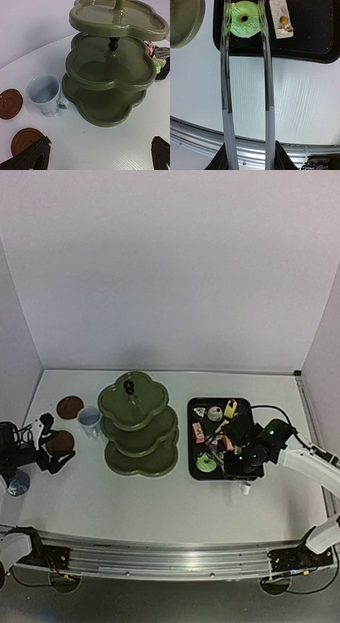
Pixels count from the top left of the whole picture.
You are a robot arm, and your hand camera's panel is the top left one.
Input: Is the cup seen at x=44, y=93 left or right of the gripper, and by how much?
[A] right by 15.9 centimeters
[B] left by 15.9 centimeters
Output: [B]
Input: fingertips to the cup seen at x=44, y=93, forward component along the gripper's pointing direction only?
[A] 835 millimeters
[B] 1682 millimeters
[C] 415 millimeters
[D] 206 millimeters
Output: [D]
